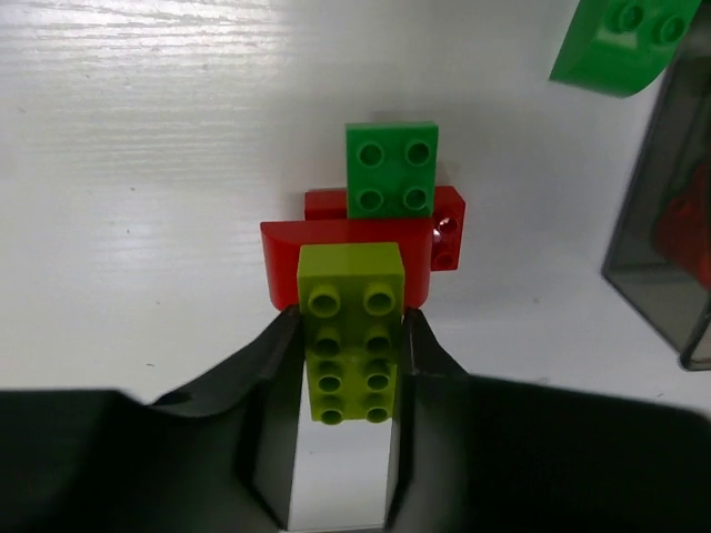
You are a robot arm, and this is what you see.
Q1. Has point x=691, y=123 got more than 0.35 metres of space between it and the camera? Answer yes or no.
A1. No

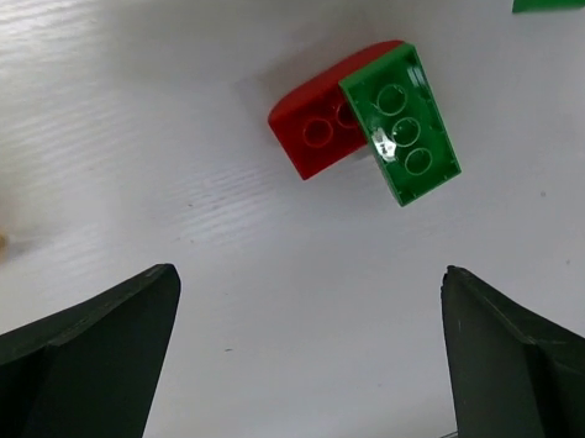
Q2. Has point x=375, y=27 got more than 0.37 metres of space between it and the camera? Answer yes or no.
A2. No

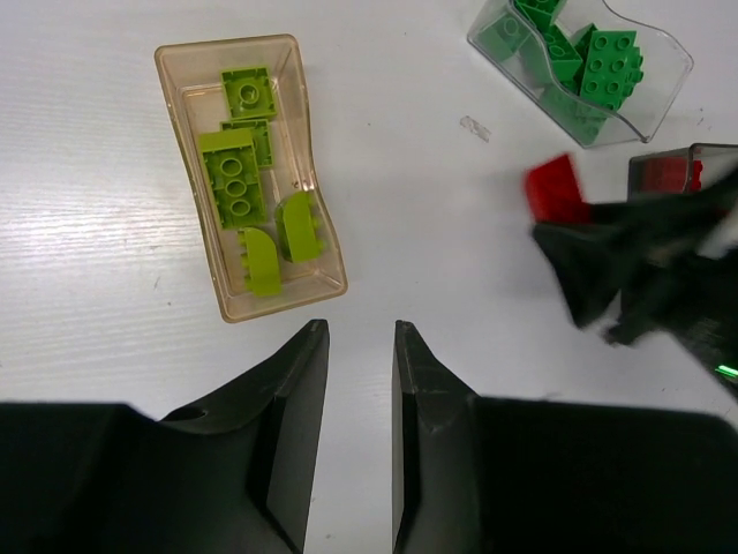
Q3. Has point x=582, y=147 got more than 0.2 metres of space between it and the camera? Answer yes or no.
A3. Yes

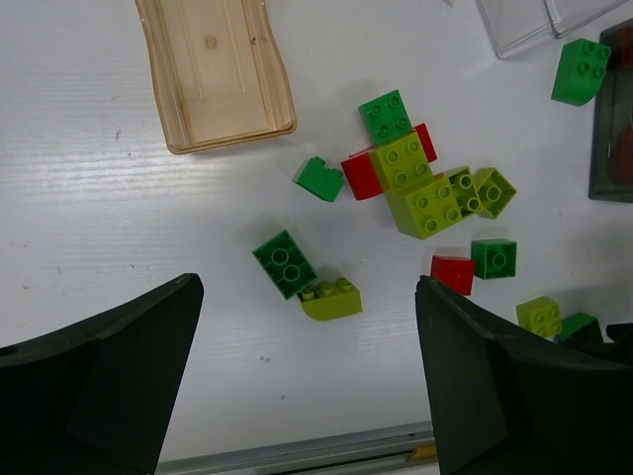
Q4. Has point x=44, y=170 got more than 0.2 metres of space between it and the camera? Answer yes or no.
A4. Yes

